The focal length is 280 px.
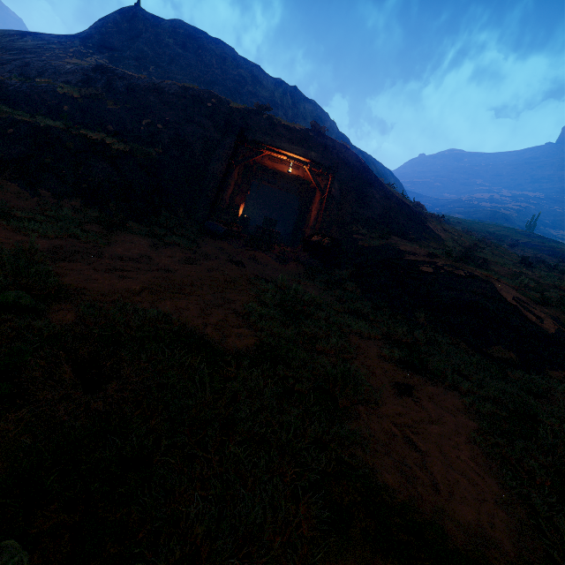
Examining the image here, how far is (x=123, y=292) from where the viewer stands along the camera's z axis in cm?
436

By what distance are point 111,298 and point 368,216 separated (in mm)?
14904

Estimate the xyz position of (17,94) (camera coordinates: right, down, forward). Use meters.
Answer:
(-12.99, -9.19, 13.84)

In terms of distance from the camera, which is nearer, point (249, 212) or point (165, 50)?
point (249, 212)

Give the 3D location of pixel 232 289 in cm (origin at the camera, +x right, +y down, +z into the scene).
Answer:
(-113, 15, 641)

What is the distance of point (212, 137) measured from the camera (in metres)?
16.1

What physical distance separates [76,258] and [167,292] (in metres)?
1.87

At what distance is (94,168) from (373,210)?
1369cm

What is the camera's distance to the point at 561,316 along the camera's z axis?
866 cm

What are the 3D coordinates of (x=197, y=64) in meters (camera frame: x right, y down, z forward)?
(-10.56, -26.99, 35.03)

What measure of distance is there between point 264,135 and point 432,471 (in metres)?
18.0

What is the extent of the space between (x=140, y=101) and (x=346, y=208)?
13.9 m

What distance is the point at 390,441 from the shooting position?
2.76 m

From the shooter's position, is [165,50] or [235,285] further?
[165,50]

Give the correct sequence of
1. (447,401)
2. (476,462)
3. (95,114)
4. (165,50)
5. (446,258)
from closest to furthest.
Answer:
(476,462), (447,401), (446,258), (95,114), (165,50)

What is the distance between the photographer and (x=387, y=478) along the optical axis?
2.19m

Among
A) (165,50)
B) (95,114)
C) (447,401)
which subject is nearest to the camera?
(447,401)

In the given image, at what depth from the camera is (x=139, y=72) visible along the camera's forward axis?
28578 millimetres

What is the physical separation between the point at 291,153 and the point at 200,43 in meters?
35.3

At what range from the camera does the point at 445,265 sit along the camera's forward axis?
10.0 m

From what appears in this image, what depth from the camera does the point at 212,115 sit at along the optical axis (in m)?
16.7

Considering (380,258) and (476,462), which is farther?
(380,258)

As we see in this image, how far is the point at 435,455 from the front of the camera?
8.84ft
